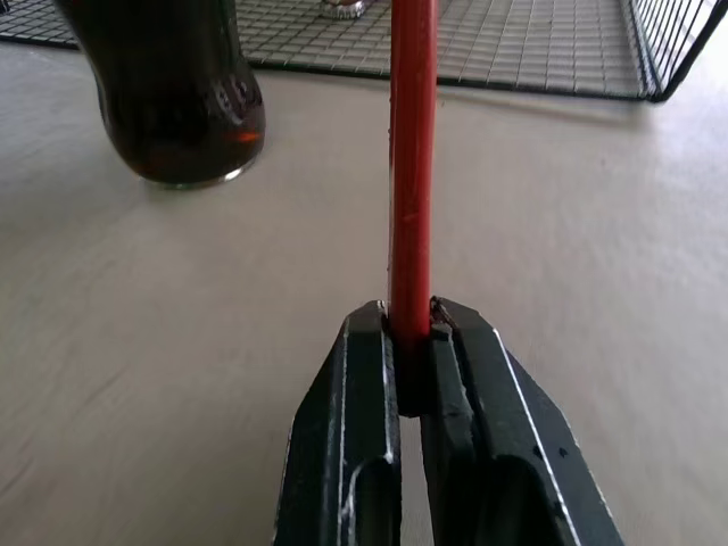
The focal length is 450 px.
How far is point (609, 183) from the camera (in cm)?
16.5
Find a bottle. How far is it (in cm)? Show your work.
Pixel: (180, 99)
Edges: (99, 102), (244, 60)
Span in the image = √((244 − 99)² + (102 − 60)²) = 151 px
True span ≈ 5.7 cm
Depth = focal length × true span / span in the image = 450 × 5.7 / 151 = 17.0 cm
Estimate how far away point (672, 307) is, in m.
0.125
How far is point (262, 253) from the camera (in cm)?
14.8
